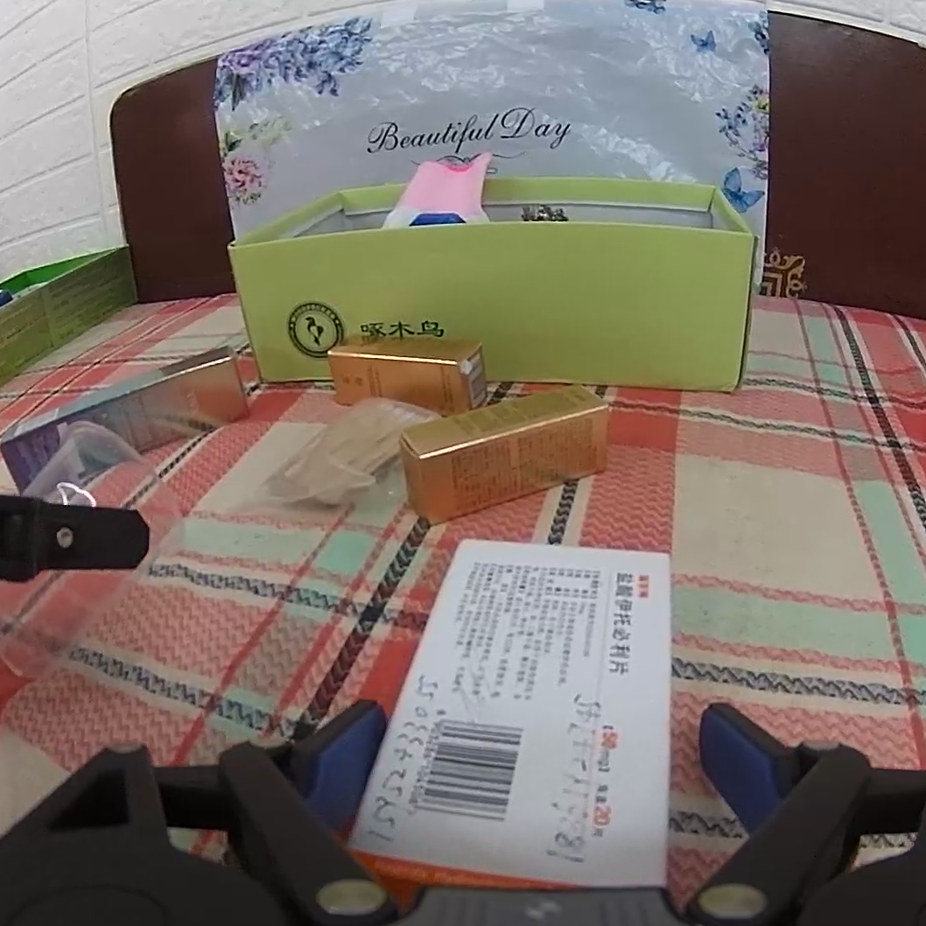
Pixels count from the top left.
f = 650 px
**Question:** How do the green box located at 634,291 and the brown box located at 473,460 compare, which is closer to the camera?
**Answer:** the brown box

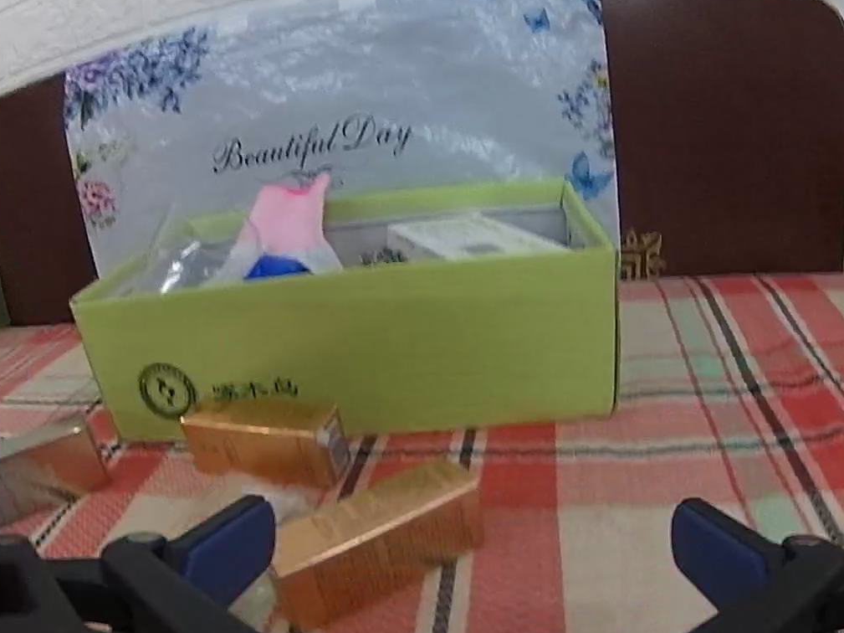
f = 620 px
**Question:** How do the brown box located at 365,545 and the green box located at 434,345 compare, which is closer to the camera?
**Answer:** the brown box

